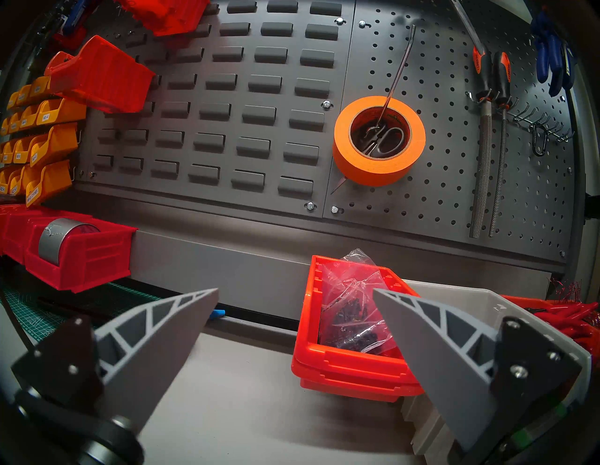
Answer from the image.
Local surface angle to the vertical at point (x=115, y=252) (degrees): 4 degrees
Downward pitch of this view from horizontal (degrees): 5 degrees
